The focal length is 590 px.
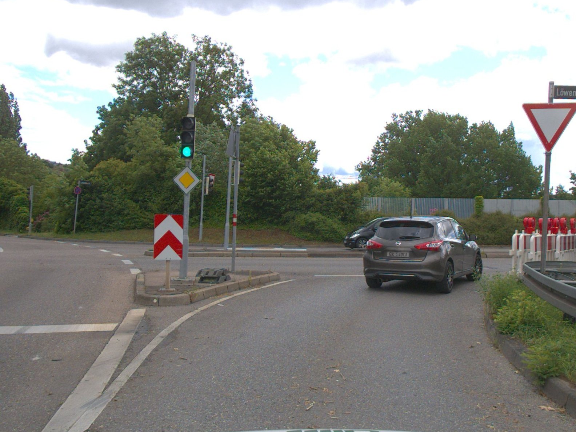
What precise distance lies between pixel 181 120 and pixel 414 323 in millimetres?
41825

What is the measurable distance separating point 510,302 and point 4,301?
27.2 feet

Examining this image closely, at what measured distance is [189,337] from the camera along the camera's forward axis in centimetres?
749

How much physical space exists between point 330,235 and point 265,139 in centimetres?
660

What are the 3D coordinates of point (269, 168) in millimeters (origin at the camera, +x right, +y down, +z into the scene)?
(-1006, -2445, 31640)

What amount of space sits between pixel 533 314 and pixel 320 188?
28147 mm

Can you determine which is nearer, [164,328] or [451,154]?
[164,328]

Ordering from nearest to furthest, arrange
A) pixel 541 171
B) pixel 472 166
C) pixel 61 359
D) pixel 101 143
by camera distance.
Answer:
pixel 61 359, pixel 101 143, pixel 472 166, pixel 541 171

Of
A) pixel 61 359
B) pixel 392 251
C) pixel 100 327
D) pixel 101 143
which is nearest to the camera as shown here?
pixel 61 359

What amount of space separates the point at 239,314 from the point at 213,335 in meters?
1.58

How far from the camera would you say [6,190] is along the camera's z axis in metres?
46.9

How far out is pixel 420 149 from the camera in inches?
2427

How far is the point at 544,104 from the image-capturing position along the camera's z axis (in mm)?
8672

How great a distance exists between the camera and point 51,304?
983 cm

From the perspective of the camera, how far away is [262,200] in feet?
108

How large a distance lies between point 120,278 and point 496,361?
9312 mm

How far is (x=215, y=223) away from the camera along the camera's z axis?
107 feet

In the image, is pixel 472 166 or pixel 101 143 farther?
pixel 472 166

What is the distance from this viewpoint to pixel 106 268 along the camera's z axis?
15991 mm

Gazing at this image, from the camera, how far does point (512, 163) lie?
5188cm

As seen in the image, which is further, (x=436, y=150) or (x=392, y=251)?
(x=436, y=150)

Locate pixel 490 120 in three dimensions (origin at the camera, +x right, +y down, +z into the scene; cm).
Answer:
(2219, -1002, 6385)

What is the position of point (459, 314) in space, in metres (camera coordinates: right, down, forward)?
(2.74, 1.50, 9.31)
